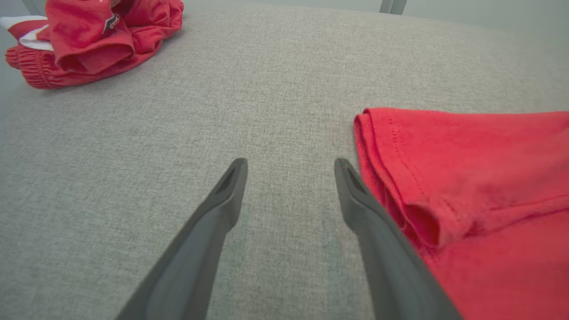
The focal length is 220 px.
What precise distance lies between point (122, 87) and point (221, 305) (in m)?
0.197

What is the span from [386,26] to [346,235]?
0.286 meters

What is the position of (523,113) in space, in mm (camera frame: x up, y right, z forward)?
(32, 195, 165)

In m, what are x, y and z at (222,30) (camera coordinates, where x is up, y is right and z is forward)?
(0.152, -0.075, 0.264)

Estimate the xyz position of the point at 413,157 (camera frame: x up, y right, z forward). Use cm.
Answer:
(-0.3, 8.5, 14.1)

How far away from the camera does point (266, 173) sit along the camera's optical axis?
0.458 ft

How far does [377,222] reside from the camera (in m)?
0.070

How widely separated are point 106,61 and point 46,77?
0.054 metres

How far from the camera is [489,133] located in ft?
0.487

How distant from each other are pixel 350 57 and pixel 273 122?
0.399ft

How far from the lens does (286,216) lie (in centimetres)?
12.5

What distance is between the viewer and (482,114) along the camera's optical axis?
0.165m

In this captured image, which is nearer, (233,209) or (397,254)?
(397,254)

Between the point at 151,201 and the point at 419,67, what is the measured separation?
256 millimetres

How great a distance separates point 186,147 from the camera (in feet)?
0.496

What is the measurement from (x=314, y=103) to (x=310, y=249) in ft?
0.365

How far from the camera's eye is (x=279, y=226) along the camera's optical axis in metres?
0.123

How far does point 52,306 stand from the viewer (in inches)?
3.95

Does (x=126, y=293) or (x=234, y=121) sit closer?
(x=126, y=293)

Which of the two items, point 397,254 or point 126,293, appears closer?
point 397,254

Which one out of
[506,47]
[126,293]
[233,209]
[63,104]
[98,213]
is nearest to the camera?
[233,209]

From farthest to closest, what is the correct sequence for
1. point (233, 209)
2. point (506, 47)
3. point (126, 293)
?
point (506, 47) → point (126, 293) → point (233, 209)

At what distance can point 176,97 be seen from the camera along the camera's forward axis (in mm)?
181
